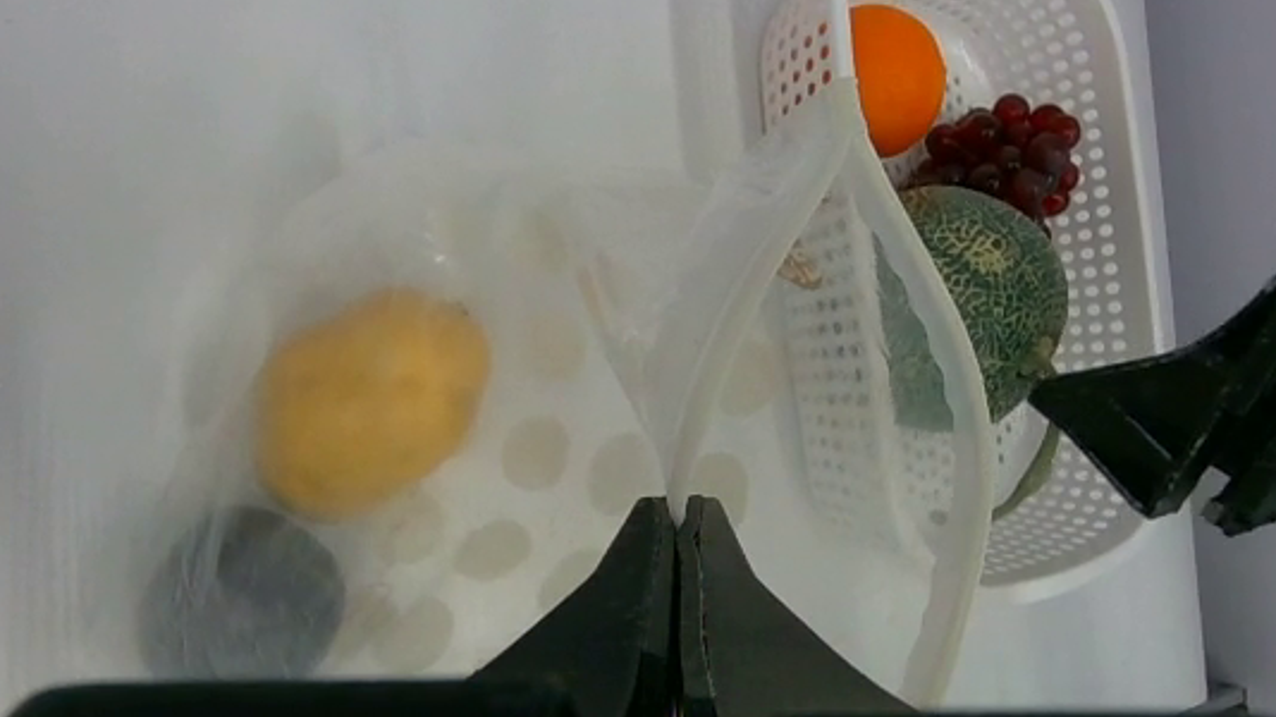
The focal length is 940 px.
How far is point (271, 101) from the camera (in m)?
0.358
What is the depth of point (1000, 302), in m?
0.412
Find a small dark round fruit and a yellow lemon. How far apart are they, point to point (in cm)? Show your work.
Small dark round fruit: pixel (242, 591), depth ≈ 33.8 cm
Yellow lemon: pixel (369, 397), depth ≈ 33.8 cm
Gap in the image plane ≈ 8.5 cm
Depth gap = 33.8 - 33.8 = 0.0 cm
Total distance = sqrt(gap in the image plane^2 + depth gap^2) = sqrt(8.5^2 + 0.0^2) = 8.5 cm
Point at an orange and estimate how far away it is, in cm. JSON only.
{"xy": [897, 72], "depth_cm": 46.3}
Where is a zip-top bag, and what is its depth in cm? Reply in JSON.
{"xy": [579, 342], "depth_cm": 42.3}
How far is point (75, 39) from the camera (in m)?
0.322
